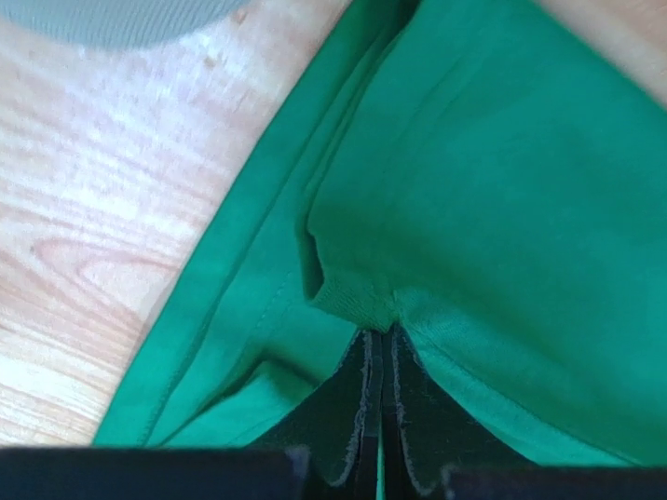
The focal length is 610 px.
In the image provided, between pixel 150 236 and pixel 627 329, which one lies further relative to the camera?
pixel 627 329

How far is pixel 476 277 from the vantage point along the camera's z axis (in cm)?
18.6

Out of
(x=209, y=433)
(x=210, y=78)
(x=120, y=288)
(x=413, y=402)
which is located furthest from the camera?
(x=209, y=433)

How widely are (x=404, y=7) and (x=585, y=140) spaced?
0.207ft

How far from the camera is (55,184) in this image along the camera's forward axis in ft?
0.554

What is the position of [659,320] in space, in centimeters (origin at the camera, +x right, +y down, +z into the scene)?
(11.3, 2.4, 19.9)

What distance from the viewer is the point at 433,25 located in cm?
15.1

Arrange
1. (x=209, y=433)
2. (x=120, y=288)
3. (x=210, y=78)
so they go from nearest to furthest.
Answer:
(x=210, y=78) → (x=120, y=288) → (x=209, y=433)

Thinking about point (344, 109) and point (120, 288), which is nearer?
point (344, 109)

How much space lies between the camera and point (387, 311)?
18.7 cm

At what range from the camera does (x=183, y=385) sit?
0.196 m

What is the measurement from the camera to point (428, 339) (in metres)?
0.194

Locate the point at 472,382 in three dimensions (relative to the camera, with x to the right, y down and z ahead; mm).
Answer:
(48, 45, 204)

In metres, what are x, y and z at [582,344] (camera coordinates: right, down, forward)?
(0.086, 0.033, 0.202)

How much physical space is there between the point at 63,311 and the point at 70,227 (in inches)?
1.09

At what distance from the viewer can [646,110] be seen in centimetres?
16.4

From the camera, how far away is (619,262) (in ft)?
0.616

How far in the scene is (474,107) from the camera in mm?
162

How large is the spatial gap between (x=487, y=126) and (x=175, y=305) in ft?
0.344

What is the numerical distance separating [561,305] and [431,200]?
0.199 ft

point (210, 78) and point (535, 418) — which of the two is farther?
point (535, 418)

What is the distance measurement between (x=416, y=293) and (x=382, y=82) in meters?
0.065
